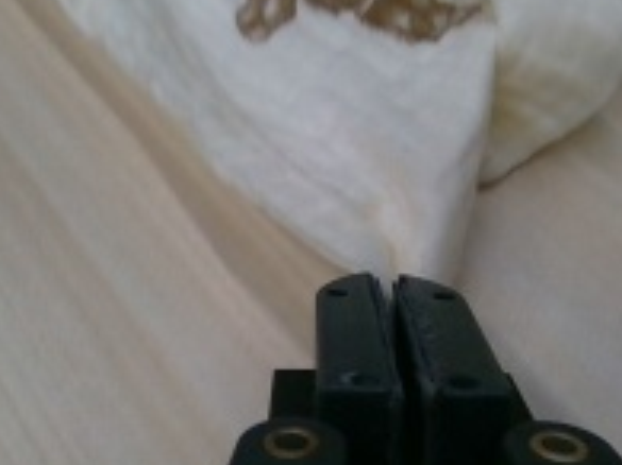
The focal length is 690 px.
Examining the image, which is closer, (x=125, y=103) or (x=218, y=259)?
(x=218, y=259)

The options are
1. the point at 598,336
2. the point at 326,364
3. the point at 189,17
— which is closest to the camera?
the point at 326,364

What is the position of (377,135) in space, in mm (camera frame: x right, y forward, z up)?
(12, 131, 18)

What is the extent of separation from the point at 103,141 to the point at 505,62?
0.09 m

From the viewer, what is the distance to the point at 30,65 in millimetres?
174

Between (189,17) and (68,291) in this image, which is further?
(189,17)

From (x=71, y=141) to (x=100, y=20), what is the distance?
33 millimetres

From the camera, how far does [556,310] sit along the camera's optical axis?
126 mm

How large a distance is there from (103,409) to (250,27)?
92 millimetres

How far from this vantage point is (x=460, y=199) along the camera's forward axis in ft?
0.38

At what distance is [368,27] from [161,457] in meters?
0.10

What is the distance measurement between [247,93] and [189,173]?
0.02 metres

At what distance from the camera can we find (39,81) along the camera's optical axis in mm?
171

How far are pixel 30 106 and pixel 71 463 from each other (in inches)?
3.46

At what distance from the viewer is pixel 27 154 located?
0.16m

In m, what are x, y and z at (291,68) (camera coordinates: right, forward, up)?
(-0.004, 0.154, 0.036)

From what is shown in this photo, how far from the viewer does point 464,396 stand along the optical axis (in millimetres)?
72

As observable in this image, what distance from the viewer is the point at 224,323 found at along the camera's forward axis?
0.435 feet

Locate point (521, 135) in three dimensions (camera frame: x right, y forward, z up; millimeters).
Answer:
(40, 134, 18)

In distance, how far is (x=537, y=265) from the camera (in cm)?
13.1

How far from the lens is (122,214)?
0.486ft

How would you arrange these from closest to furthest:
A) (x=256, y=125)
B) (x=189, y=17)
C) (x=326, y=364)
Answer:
1. (x=326, y=364)
2. (x=256, y=125)
3. (x=189, y=17)
